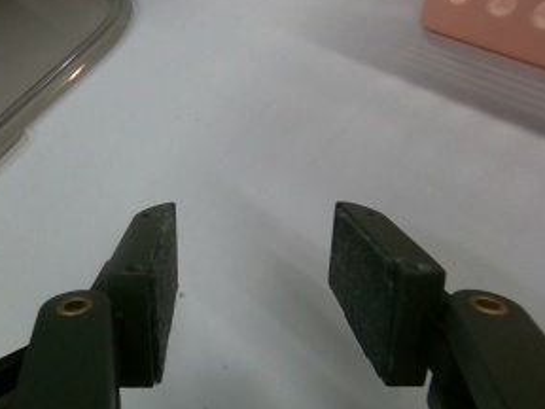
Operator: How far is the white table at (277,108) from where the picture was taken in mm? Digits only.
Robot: 173
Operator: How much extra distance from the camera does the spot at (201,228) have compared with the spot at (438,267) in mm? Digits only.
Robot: 75
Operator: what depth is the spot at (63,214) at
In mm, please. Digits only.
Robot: 159
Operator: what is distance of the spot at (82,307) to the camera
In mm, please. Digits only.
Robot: 64
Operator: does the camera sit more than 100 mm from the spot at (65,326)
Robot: No.
